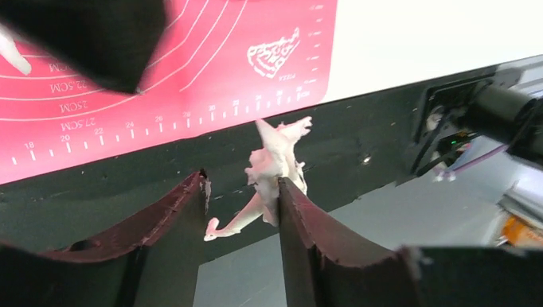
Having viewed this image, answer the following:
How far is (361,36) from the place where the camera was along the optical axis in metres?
0.295

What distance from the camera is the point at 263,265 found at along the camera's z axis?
1.211 feet

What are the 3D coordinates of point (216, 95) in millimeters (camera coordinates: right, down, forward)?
(-39, -42, 244)

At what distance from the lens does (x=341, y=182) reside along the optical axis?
37.6 centimetres

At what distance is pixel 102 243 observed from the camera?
0.073 metres

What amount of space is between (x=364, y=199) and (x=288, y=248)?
12.99 inches

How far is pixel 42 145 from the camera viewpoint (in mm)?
196

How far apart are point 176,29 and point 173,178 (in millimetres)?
109

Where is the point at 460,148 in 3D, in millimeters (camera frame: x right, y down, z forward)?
(263, -8, 493)

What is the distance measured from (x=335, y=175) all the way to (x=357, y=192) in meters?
0.054

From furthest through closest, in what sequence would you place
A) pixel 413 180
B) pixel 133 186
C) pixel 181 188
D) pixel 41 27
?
pixel 413 180 > pixel 133 186 > pixel 181 188 > pixel 41 27

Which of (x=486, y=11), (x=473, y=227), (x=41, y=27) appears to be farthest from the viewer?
(x=473, y=227)

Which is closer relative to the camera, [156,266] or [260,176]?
[156,266]

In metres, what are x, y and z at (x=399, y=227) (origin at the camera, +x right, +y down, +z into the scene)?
(0.183, 0.106, 0.507)

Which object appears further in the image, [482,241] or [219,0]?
[482,241]

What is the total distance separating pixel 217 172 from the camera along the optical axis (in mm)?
278

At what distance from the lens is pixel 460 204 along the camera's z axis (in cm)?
59.5

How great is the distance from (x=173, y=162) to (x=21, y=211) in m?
0.099

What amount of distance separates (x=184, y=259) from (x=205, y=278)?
24.1cm

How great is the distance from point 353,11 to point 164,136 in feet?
0.587

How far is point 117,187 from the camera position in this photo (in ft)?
0.769

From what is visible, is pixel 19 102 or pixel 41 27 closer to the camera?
pixel 41 27

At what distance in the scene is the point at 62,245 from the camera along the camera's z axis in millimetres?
230
